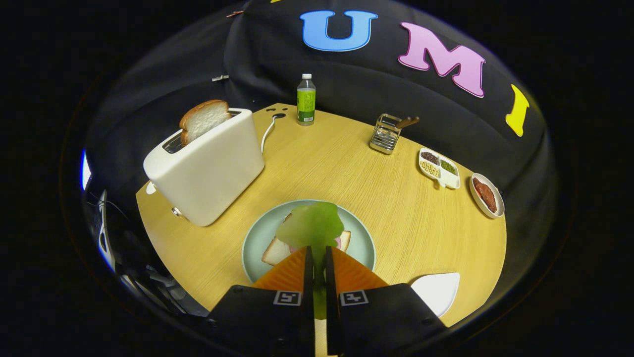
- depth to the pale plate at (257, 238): 23 cm
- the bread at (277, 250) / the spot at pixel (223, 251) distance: 10 cm
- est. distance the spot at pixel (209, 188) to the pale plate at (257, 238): 12 cm
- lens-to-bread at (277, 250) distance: 21 cm
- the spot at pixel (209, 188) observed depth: 21 cm
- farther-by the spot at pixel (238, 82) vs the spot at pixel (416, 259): 41 cm
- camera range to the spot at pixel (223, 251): 22 cm
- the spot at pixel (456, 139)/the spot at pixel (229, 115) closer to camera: the spot at pixel (229, 115)
